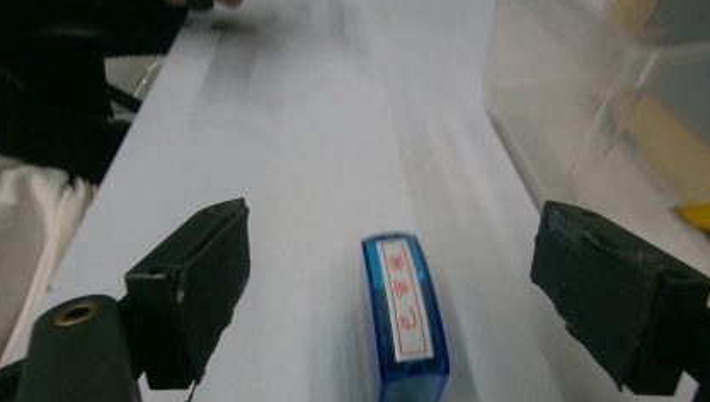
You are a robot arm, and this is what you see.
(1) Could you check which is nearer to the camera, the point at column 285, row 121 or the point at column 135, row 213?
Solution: point at column 135, row 213
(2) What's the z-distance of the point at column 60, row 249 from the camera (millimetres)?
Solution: 237
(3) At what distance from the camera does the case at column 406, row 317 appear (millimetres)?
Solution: 103
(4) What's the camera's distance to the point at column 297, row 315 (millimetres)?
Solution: 165
